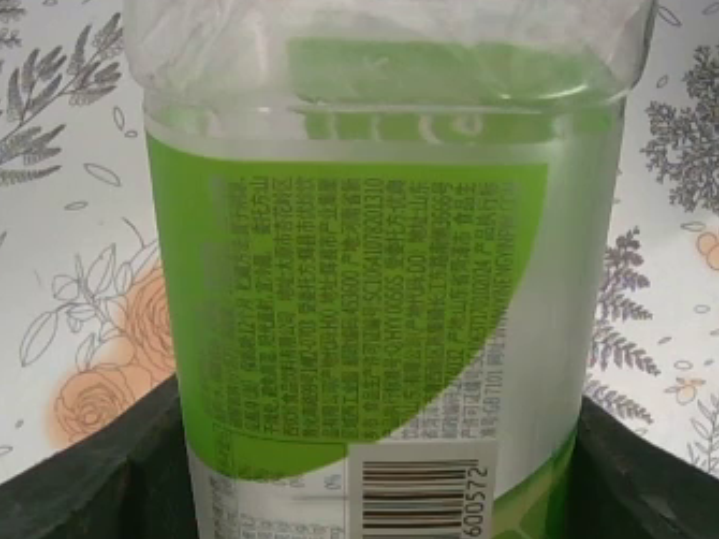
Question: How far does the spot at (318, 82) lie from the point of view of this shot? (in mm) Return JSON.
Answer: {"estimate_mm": 80}

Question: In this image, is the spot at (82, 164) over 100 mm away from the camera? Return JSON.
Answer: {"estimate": true}

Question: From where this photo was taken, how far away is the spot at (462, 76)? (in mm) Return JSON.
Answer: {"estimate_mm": 79}

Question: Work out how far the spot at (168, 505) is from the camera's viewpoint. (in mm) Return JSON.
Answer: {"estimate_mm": 110}

